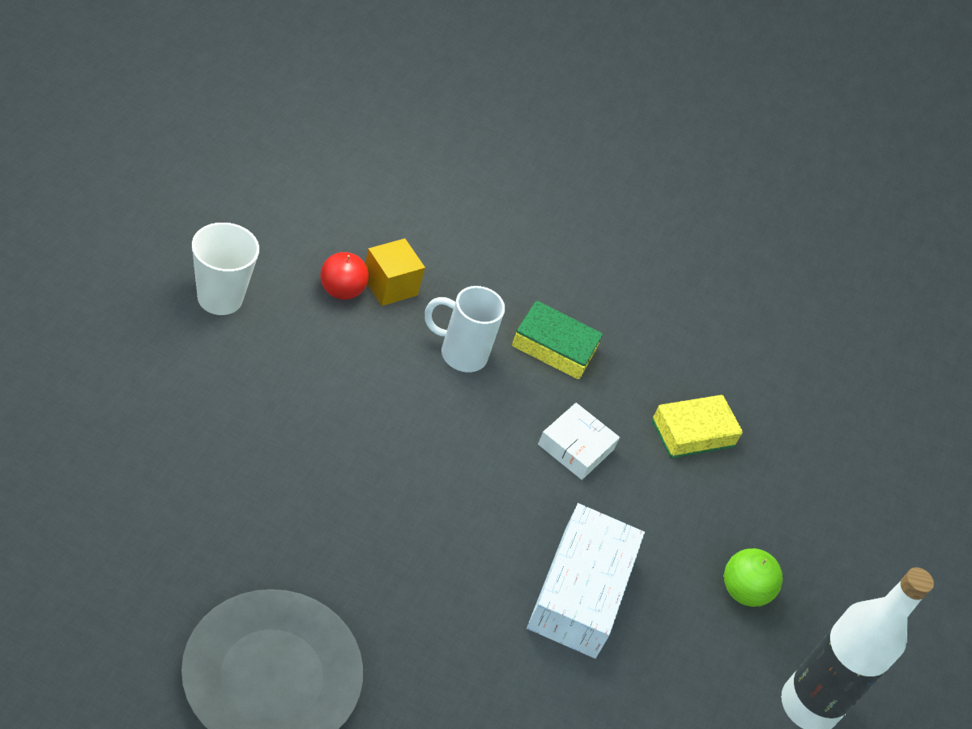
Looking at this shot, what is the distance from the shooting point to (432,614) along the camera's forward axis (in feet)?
5.509

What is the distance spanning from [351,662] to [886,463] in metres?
0.850

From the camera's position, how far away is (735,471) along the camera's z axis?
1.923m

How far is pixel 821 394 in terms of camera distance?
205.1 centimetres

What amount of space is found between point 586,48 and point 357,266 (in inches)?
30.05

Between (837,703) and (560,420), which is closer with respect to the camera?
(837,703)

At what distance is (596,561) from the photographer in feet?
5.591

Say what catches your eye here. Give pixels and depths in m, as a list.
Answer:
- plate (272,664): 1.589 m
- cup (223,254): 1.900 m

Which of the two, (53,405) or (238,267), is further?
(238,267)

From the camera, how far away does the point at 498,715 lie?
161.5 cm

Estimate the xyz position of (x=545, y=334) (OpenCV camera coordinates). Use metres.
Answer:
(0.084, -0.043, 1.957)

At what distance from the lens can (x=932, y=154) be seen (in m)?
2.482

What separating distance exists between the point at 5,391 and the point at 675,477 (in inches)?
34.62

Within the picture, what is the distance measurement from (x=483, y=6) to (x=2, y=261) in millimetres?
1009

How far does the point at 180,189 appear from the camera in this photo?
2030mm

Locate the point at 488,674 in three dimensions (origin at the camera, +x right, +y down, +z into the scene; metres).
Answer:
(0.003, 0.366, 1.645)

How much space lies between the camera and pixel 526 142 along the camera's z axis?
89.12 inches
